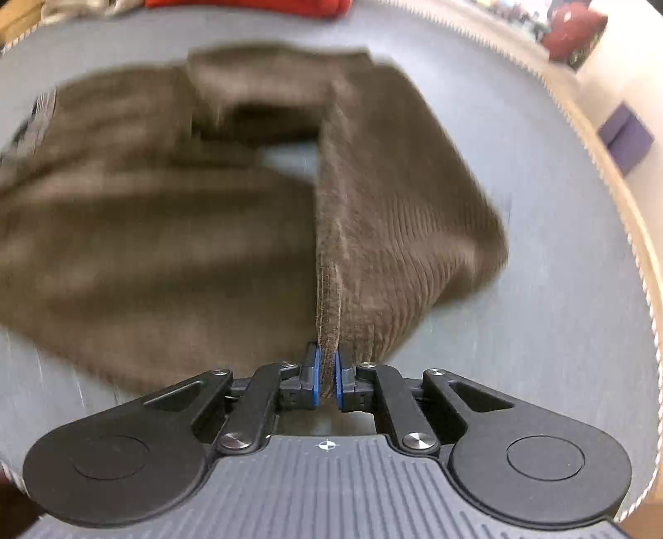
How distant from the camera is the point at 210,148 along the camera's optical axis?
0.242 m

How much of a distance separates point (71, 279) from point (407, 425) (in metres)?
0.238

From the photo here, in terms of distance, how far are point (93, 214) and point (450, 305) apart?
0.318 m

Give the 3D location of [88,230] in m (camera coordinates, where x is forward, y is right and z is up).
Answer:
(0.189, -0.196, 0.041)

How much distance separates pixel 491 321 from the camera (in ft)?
0.873

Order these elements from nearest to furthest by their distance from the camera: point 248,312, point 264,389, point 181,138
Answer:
1. point 264,389
2. point 248,312
3. point 181,138

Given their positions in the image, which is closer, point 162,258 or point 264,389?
point 264,389

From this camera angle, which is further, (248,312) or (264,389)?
(248,312)

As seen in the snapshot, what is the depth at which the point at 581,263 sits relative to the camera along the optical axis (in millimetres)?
347

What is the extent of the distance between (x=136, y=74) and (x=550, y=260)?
0.594 meters

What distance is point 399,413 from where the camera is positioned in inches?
2.83

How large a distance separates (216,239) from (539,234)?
1.251ft

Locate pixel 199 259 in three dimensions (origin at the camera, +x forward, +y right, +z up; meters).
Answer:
(0.207, -0.094, 0.017)

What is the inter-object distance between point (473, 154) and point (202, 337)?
0.404 m

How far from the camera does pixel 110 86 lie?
0.867 ft

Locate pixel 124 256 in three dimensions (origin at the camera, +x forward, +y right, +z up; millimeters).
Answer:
(191, -153, 19)

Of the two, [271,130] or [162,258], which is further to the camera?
[271,130]

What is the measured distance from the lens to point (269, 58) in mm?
320

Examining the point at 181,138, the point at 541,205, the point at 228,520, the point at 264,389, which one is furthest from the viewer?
the point at 541,205

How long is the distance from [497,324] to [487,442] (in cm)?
24.5

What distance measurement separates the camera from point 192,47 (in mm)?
376

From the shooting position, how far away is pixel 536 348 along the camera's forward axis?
0.266 m

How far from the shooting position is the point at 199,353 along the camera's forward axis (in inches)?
7.20
